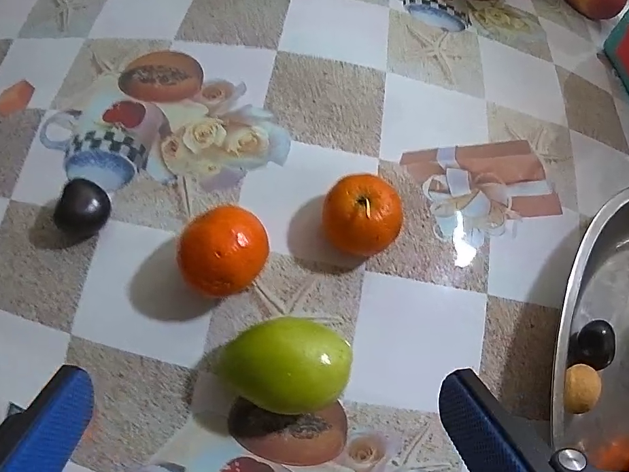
Question: How wide does the green fruit seen at (287, 364) measure?
Answer: roughly 1.9 in

Question: From this vantage point, how far off is the green fruit seen at (287, 364)?
Answer: roughly 5.9 in

